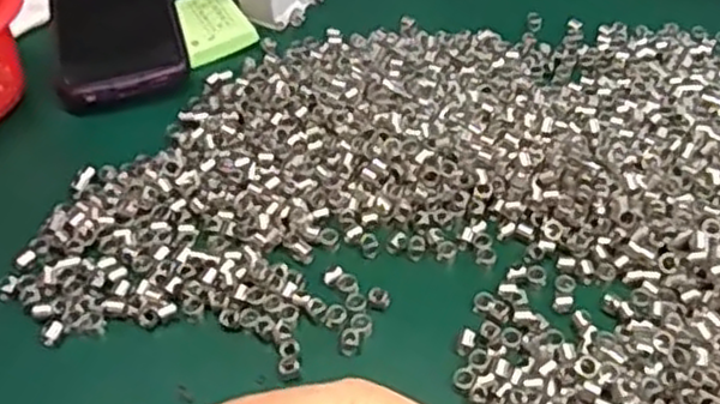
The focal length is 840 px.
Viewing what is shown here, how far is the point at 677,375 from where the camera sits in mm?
374

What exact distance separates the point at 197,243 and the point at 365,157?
0.334 feet

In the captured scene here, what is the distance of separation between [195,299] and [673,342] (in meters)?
0.238

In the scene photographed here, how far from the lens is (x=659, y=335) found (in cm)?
39.1

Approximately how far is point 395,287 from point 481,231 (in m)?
0.057

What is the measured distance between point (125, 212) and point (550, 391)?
0.251m

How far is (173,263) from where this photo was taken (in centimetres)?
46.0

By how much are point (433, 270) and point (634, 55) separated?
8.89 inches

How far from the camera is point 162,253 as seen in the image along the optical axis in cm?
46.5

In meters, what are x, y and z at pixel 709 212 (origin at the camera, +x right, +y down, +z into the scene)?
(0.186, 0.006, 0.425)

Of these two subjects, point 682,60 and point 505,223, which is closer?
point 505,223

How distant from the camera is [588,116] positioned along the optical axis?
1.653 ft

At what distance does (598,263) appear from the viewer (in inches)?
17.04

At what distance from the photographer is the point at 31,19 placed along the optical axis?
2.002 feet

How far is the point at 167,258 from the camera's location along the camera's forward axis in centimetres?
46.2

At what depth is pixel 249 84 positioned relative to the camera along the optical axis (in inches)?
21.67

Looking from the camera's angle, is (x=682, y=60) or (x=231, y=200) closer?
(x=231, y=200)

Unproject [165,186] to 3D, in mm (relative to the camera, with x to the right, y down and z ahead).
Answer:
(-106, -9, 491)

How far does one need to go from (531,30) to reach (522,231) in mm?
189

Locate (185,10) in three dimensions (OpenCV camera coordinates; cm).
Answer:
(-11.9, -13.5, 60.8)
